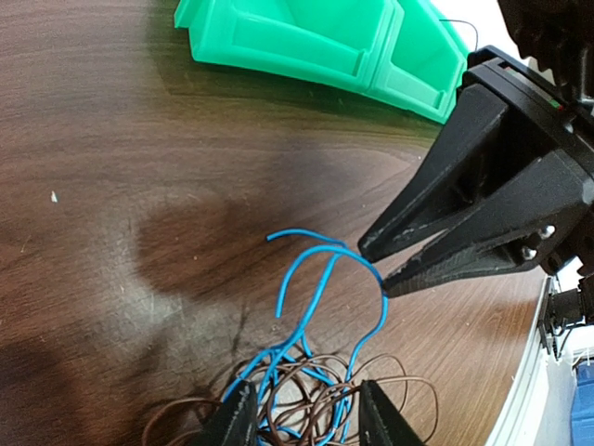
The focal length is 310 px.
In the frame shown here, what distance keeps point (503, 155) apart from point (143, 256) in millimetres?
153

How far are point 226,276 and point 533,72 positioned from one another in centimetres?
15.7

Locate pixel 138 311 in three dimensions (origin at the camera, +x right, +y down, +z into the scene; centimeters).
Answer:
(-6.2, 3.0, 10.3)

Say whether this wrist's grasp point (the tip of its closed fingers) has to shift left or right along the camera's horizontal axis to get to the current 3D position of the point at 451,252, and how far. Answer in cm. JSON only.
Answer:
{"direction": "right", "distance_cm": 4.6}

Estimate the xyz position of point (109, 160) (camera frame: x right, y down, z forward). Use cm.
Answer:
(-8.3, -3.1, 11.3)

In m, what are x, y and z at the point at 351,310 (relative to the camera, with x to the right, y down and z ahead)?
(0.025, 0.042, 0.165)

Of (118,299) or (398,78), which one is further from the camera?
(398,78)

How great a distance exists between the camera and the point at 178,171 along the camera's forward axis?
0.431ft

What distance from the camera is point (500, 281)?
321 mm

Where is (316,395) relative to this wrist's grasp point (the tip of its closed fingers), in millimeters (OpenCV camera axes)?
(5, 24, 42)

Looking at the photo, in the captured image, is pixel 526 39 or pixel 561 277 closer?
pixel 526 39

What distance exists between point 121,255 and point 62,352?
0.143 feet

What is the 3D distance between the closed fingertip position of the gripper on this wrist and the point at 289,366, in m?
0.04

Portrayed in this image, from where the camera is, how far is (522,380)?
0.30m

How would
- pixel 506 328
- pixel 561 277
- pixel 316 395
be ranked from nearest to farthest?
pixel 316 395
pixel 506 328
pixel 561 277

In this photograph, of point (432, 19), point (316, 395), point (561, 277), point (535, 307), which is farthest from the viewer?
point (561, 277)

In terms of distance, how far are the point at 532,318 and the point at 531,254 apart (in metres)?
0.39

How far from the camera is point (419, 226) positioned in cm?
12.4

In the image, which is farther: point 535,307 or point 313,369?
point 535,307

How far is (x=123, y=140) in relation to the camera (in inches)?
4.68

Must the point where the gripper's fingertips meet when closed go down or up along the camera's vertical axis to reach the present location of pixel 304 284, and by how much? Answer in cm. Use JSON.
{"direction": "up", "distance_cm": 2.7}

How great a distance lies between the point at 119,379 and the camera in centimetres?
9.0

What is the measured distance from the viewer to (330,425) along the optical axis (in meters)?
0.13

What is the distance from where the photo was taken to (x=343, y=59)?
0.17m

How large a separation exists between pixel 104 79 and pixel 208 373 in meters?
0.14

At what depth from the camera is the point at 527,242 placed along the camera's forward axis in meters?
0.10
